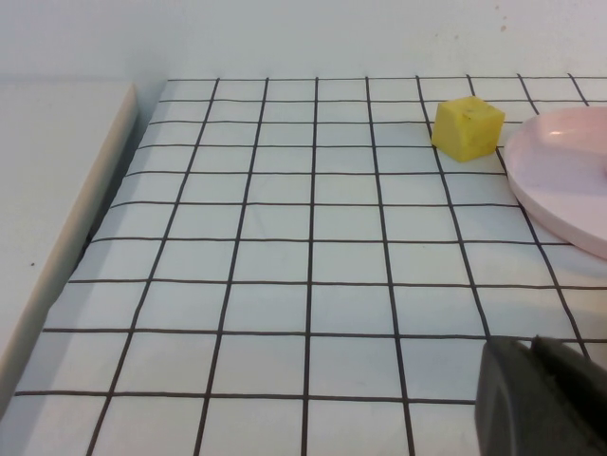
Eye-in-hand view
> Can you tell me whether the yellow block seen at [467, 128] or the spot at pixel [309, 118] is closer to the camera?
yellow block seen at [467, 128]
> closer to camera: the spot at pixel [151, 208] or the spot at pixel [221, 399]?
spot at pixel [221, 399]
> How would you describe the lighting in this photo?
The scene is evenly and fairly brightly lit.
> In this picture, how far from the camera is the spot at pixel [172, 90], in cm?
63.1
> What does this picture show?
A white surface marked with a grid of black lines holds a yellow block next to a pale pink round object, with a dark object in the lower right corner.
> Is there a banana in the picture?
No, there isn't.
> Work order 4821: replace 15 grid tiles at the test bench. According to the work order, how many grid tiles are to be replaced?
The work order calls for 15 grid tiles to be replaced.
